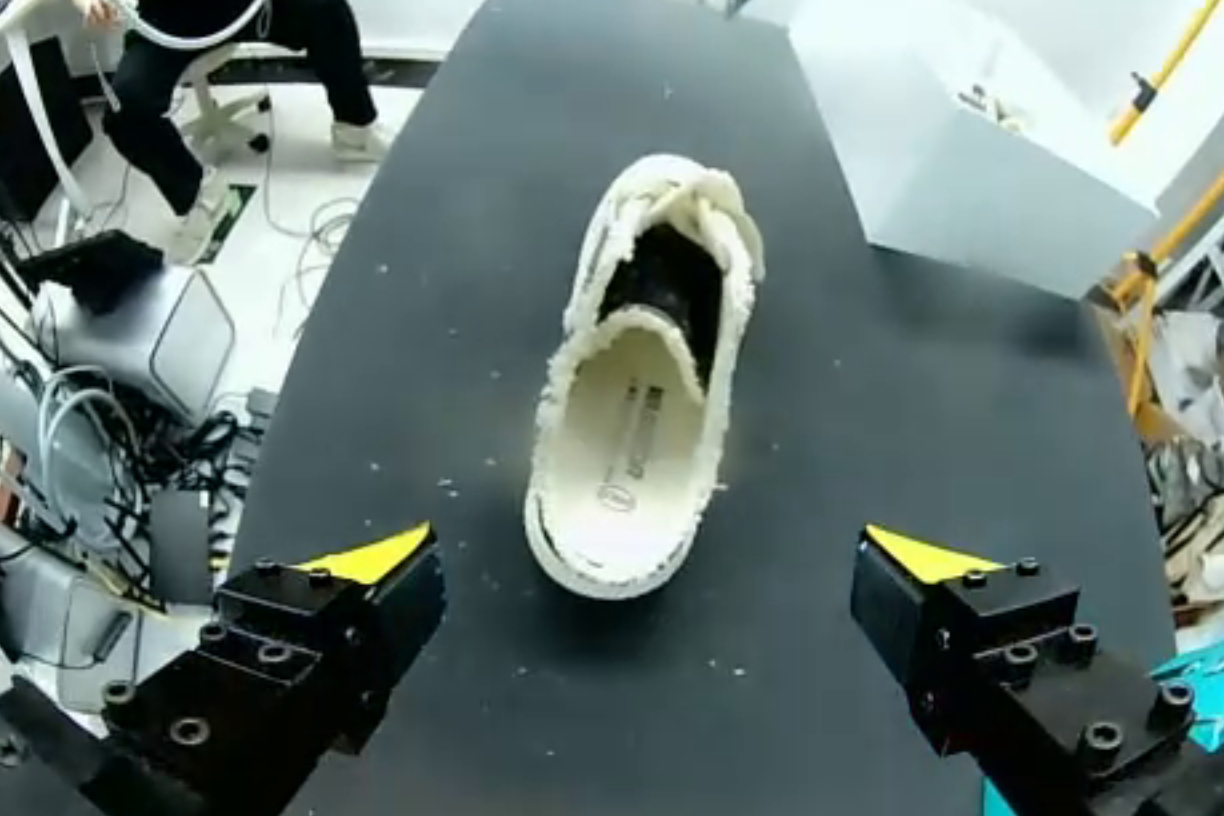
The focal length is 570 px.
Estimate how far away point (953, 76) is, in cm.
62.5
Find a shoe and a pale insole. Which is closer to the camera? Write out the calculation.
Shoe: at (630, 430), depth ≈ 25.7 cm
Pale insole: at (617, 508), depth ≈ 23.3 cm
Compare the depths: 23.3 < 25.7
Closer: pale insole
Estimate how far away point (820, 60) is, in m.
0.53
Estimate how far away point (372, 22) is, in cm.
137.7
